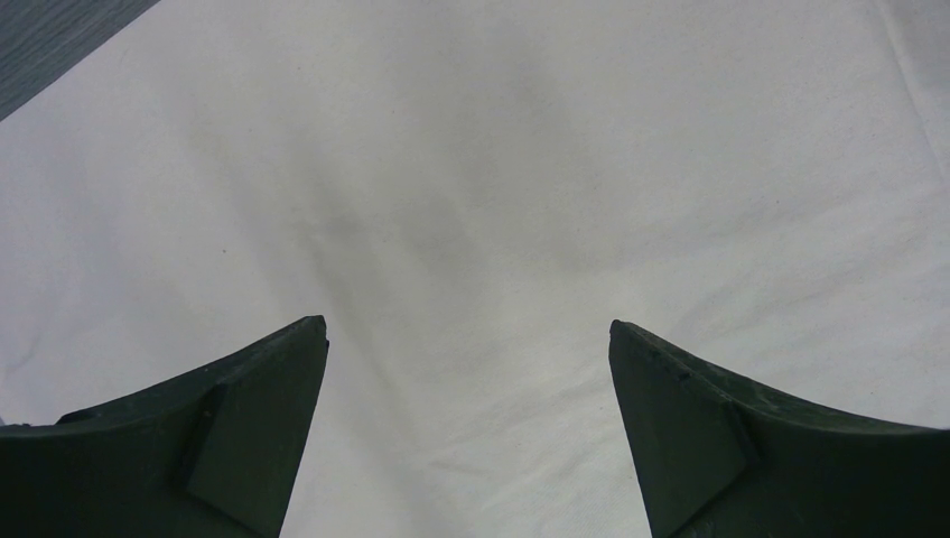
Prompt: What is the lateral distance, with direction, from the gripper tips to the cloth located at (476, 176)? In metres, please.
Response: right by 0.004

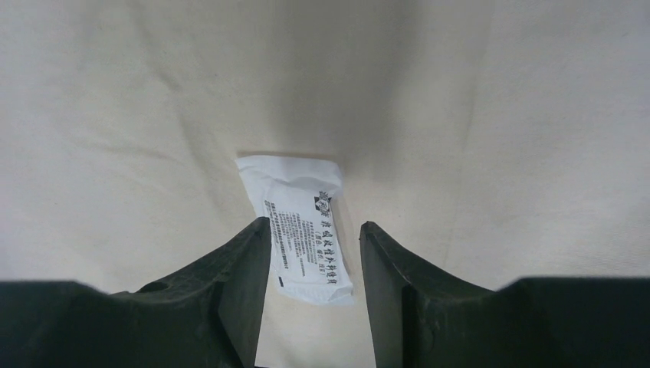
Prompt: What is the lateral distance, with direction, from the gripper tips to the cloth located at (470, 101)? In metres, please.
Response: right by 0.065

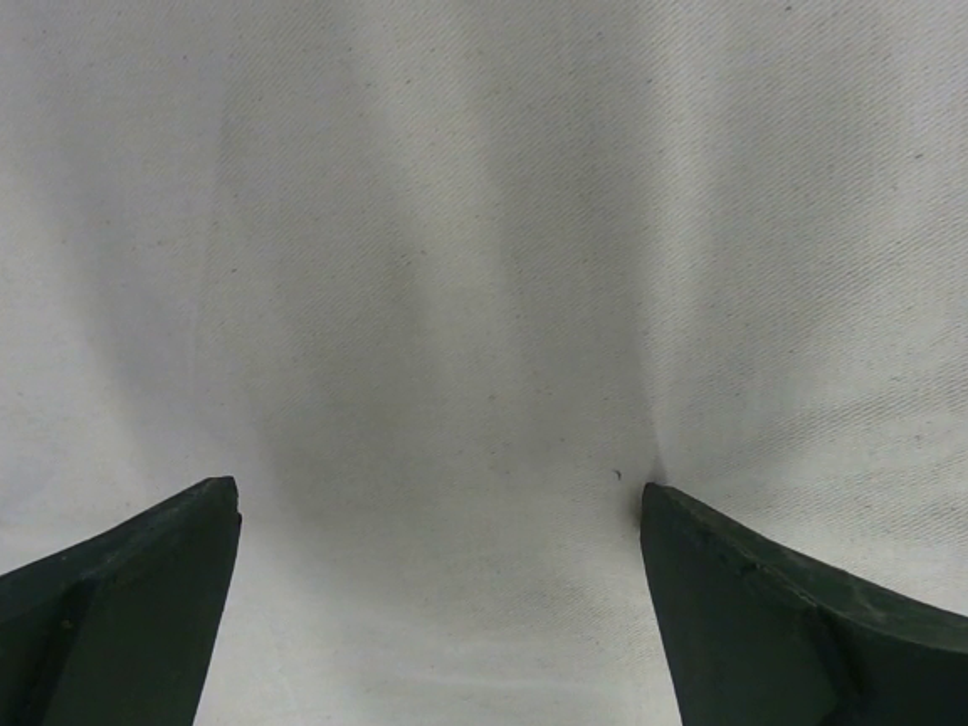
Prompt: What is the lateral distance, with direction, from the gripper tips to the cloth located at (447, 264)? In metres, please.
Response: right by 0.002

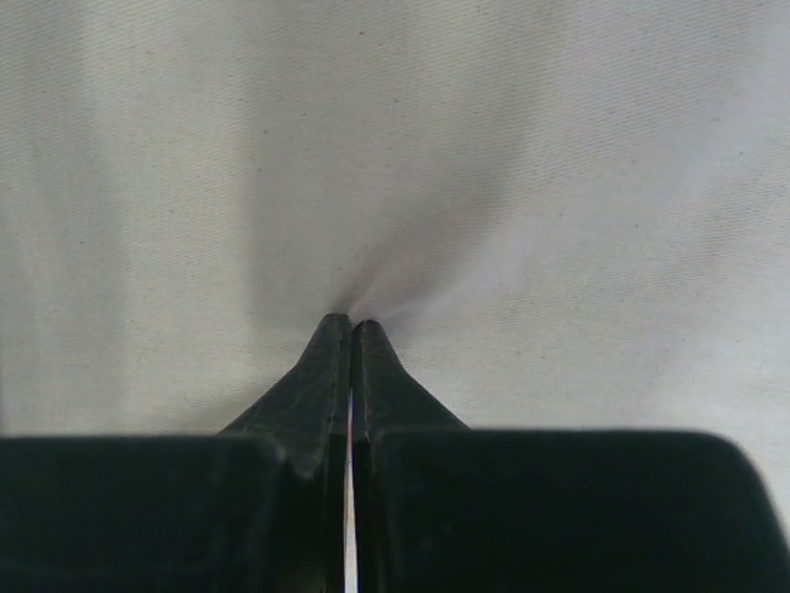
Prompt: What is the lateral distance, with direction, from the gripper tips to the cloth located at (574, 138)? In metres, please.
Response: right by 0.047

